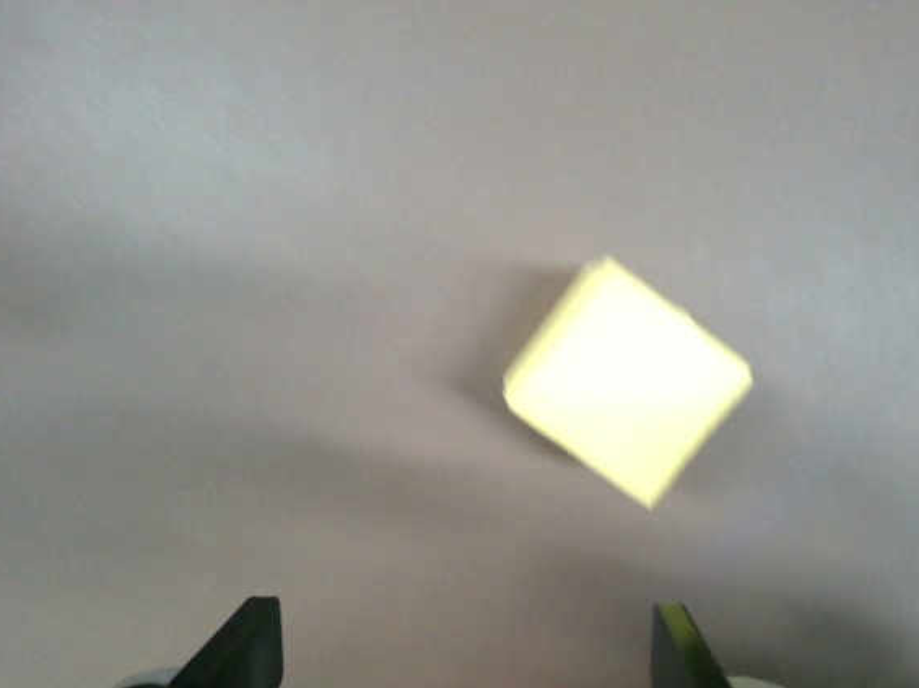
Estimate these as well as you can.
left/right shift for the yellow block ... Right: 4.9 centimetres
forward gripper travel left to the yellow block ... 5.7 centimetres
